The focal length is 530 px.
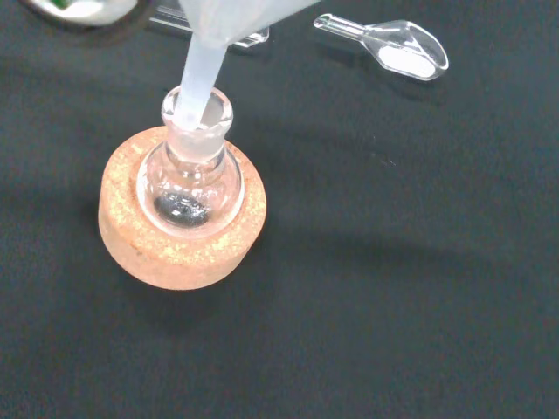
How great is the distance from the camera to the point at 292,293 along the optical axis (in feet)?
0.924

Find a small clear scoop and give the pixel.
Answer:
[389, 44]

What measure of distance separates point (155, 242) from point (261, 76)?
15.9 centimetres

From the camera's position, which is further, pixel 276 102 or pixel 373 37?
pixel 373 37

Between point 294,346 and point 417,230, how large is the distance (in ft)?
0.381

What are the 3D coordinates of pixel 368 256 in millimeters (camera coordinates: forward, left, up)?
(311, -50, -27)

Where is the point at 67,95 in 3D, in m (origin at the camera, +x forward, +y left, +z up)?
(0.292, 0.116, 0.062)

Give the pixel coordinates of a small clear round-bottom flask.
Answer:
(191,179)

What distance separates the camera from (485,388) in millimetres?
295

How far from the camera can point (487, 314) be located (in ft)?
1.051

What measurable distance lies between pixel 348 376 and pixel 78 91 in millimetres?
210

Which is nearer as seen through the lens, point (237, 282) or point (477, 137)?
point (237, 282)

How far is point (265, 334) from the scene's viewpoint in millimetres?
266

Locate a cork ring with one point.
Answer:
(179, 236)

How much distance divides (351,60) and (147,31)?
146 millimetres

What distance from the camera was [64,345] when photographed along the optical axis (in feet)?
0.760

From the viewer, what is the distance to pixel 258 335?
264 millimetres

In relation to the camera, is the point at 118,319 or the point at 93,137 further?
the point at 93,137

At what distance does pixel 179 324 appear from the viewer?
25.3 cm

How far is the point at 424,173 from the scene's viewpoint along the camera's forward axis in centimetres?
36.0
